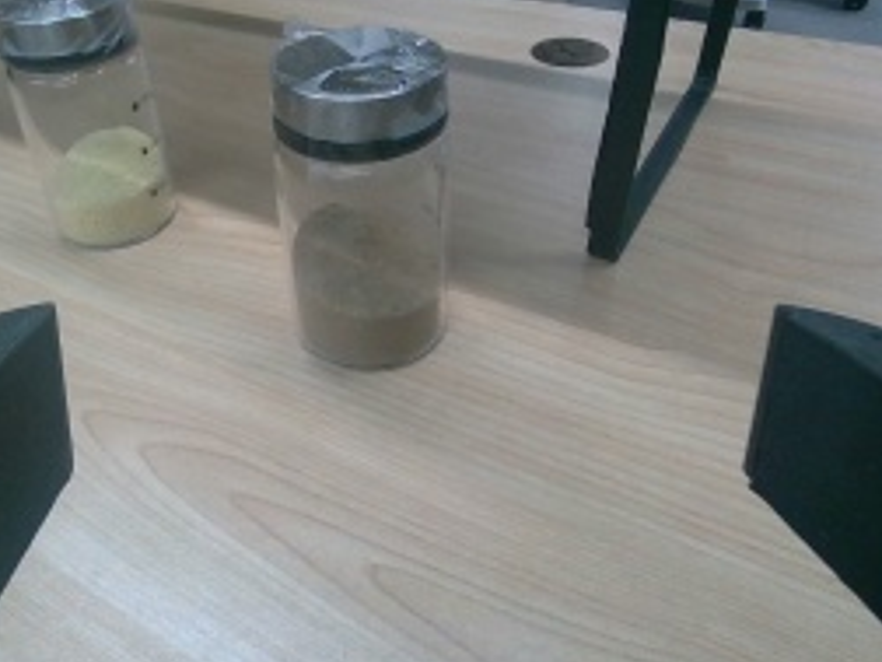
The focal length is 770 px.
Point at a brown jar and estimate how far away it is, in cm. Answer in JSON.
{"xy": [362, 197], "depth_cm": 28.1}
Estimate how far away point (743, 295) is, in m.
0.35
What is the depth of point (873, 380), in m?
0.07
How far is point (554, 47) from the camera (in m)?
0.60
